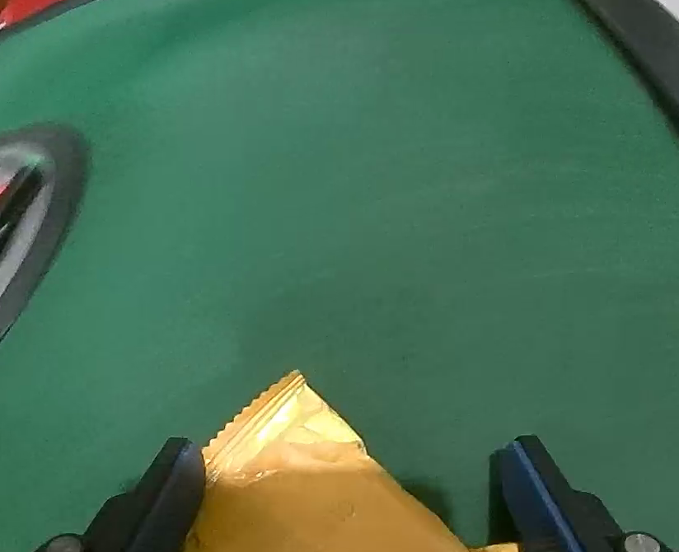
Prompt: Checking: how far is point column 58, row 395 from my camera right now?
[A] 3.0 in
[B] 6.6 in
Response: [B]

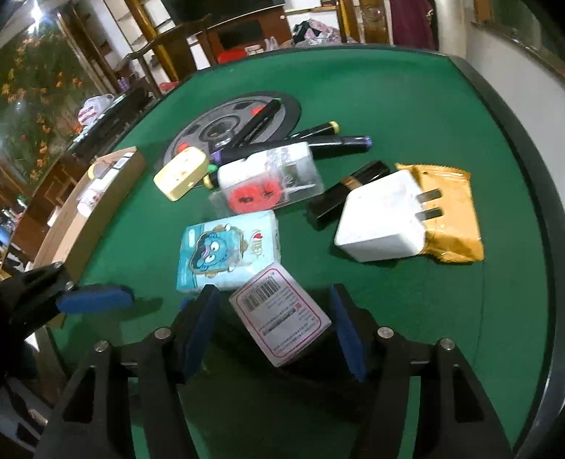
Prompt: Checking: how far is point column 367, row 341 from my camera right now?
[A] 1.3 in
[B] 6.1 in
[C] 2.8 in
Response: [C]

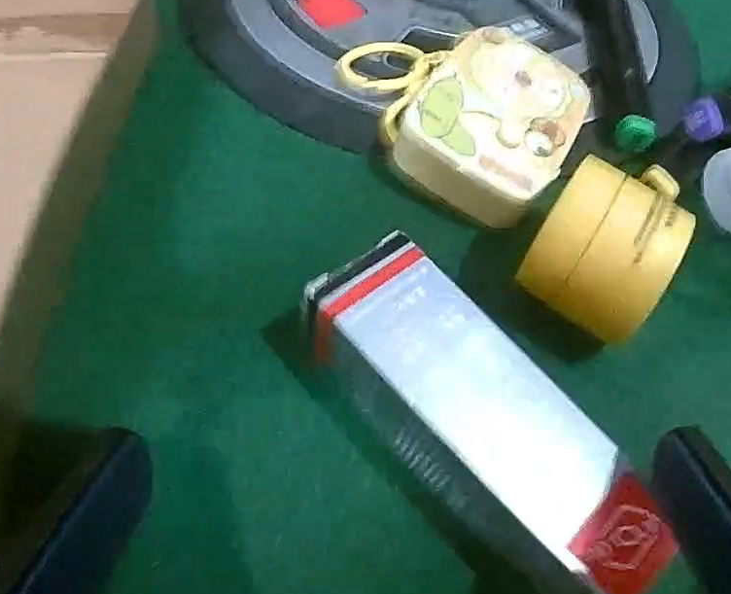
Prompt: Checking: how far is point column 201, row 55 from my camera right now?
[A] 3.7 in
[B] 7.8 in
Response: [B]

